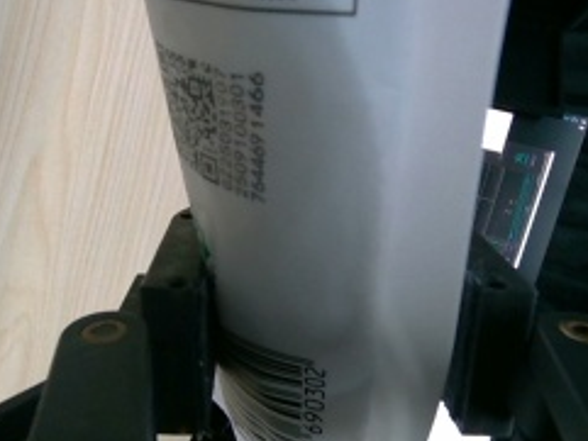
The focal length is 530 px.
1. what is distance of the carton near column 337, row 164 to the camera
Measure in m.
around 0.063m
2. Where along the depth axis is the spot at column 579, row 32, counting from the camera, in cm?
around 184.8cm
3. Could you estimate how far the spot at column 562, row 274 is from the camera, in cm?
around 198.9cm
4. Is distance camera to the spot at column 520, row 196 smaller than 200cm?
yep
